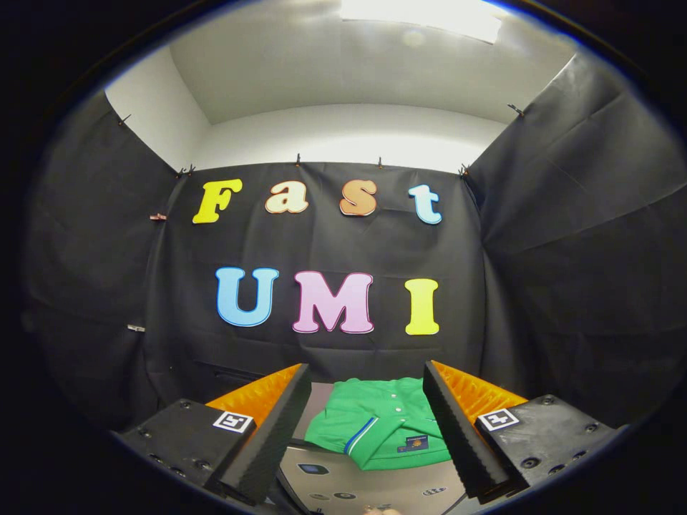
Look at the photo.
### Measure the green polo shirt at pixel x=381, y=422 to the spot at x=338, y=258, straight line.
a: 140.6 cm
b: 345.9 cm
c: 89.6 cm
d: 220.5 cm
c

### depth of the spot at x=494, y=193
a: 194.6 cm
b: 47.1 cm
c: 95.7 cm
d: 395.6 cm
c

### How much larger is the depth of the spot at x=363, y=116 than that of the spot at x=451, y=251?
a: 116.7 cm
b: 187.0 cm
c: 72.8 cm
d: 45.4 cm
c

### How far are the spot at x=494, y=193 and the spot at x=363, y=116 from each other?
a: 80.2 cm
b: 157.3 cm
b

